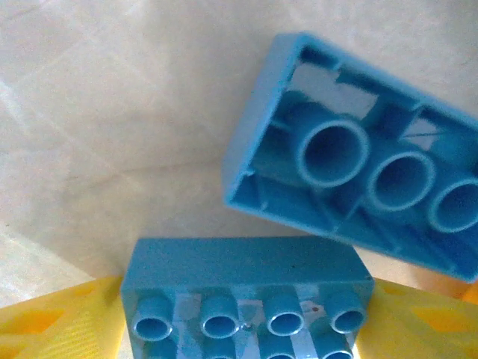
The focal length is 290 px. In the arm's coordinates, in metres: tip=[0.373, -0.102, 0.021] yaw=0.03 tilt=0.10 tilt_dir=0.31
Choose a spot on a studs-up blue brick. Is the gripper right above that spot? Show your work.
Studs-up blue brick: pixel (246, 269)
Going straight down, the gripper lands at: (237, 291)
Gap right in the image ≈ 0.003 m
Gap up in the image ≈ 0.018 m
Image right, in the arm's axes = (cos(yaw), sin(yaw)) = (cos(0.03), sin(0.03)) = (1.000, 0.030)
Image up, in the arm's axes = (-sin(yaw), cos(yaw)) = (-0.030, 1.000)
Move = gap right · image right + gap up · image up = 0.003 · (1.000, 0.030) + 0.018 · (-0.030, 1.000) = (0.002, 0.018) m
Target = tip + move = (0.373, -0.102) + (0.002, 0.018) = (0.375, -0.084) m
Length of the move = √(0.002² + 0.018²) = 0.018 m
Lined up (within 0.02 m)? 0.018 < 0.02, so yes
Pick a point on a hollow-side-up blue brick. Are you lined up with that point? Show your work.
Hollow-side-up blue brick: pixel (351, 161)
Going straight down, the gripper lands at: (237, 291)
Gap right in the image ≈ 0.021 m
Gap up in the image ≈ 0.049 m
Image right, in the arm's axes = (cos(yaw), sin(yaw)) = (cos(0.03), sin(0.03)) = (1.000, 0.030)
Image up, in the arm's axes = (-sin(yaw), cos(yaw)) = (-0.030, 1.000)
Move = gap right · image right + gap up · image up = 0.021 · (1.000, 0.030) + 0.049 · (-0.030, 1.000) = (0.020, 0.050) m
Target = tip + move = (0.373, -0.102) + (0.020, 0.050) = (0.393, -0.052) m
Length of the move = √(0.020² + 0.050²) = 0.054 m
Lined up (within 0.02 m)? 0.054 ≥ 0.02, so no
